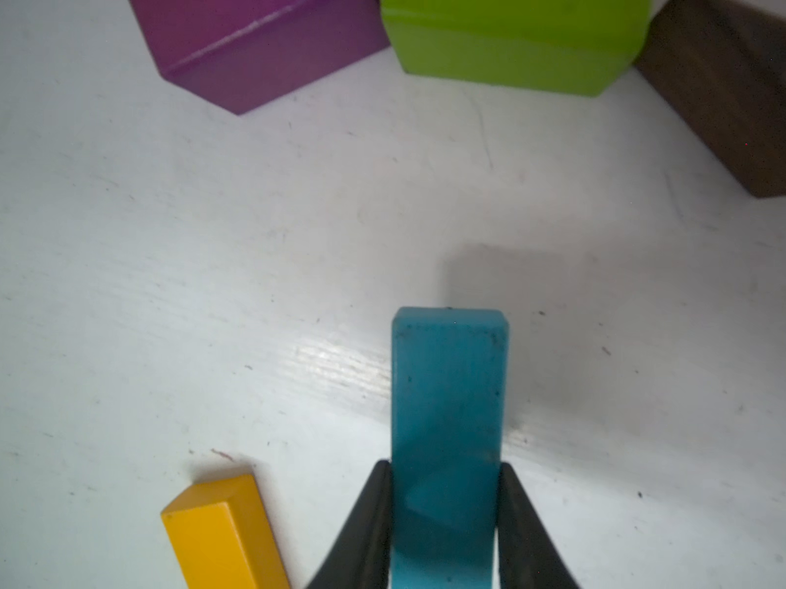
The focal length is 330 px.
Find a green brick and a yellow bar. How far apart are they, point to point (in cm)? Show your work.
Green brick: pixel (565, 45), depth ≈ 8.1 cm
Yellow bar: pixel (214, 520), depth ≈ 11.9 cm
Gap across the image ≈ 17.4 cm
Depth gap = 11.9 - 8.1 = 3.8 cm
Total distance = √(gap across the image² + depth gap²) = √(17.4² + 3.8²) = 17.8 cm
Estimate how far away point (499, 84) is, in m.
0.102
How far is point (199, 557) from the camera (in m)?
0.122
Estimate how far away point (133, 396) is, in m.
0.129
